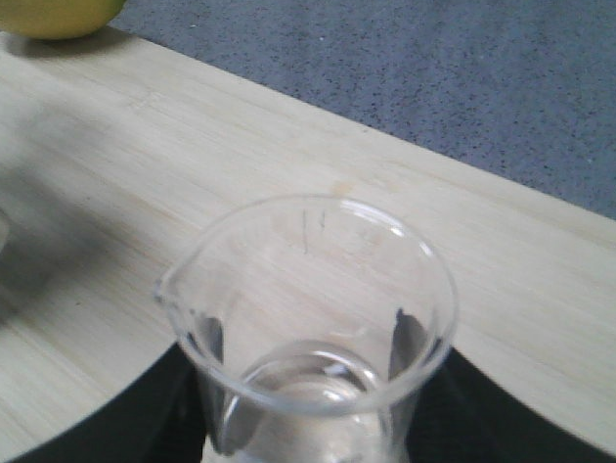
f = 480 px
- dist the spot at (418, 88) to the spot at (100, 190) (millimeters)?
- about 191 mm
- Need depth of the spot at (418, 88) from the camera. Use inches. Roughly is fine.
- about 11 in
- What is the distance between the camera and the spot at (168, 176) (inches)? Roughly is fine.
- about 8 in
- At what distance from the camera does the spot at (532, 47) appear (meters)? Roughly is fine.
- about 0.32 m
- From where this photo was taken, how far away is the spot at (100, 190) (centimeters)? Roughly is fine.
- about 20 cm
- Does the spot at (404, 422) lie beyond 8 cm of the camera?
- yes
